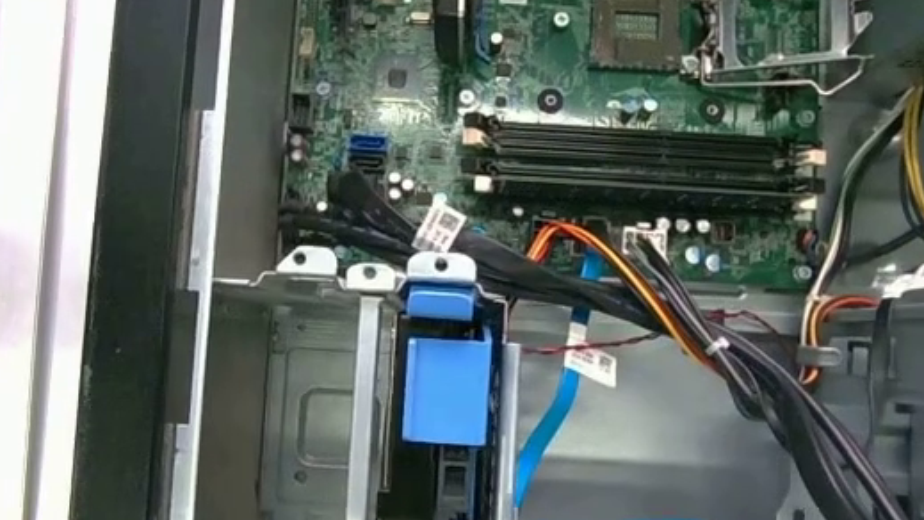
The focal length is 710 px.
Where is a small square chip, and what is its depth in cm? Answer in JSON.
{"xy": [636, 20], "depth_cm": 32.7}
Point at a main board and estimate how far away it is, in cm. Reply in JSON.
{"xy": [529, 100], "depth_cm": 32.6}
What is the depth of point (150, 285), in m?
0.163
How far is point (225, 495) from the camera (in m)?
0.261
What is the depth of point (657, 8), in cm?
32.7
